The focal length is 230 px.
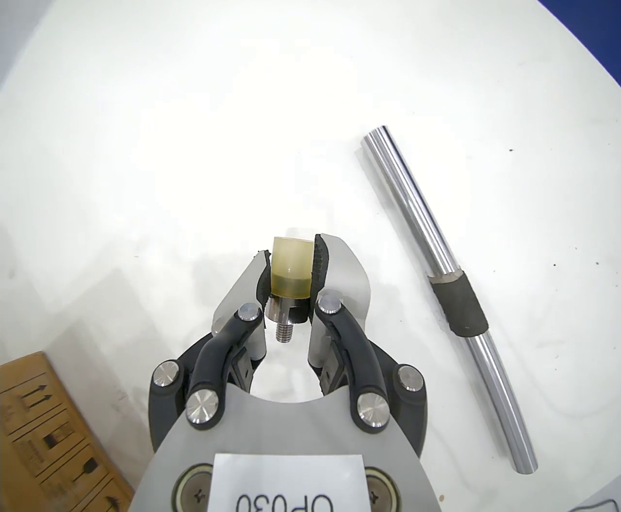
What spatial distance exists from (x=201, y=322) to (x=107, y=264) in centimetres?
8.5

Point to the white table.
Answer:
(170, 121)

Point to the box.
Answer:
(50, 426)

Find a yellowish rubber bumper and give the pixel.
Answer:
(291, 272)

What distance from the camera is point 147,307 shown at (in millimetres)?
161

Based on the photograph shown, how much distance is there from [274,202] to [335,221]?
0.04 metres

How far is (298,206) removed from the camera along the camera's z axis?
0.14m

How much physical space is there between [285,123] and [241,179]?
0.141 feet

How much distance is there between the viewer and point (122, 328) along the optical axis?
0.541 ft

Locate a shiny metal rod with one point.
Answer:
(422, 234)

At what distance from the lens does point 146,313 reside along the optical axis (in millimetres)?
161

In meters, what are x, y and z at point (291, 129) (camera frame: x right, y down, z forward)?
(-0.005, -0.072, 0.138)

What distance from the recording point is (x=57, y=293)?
0.17 metres

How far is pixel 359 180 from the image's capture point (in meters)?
0.13

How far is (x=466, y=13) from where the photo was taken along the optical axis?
0.388ft

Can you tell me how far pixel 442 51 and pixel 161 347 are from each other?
0.845 ft

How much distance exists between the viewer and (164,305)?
0.16 m

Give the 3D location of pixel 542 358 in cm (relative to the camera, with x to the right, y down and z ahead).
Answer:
(14.4, 6.4, 12.3)
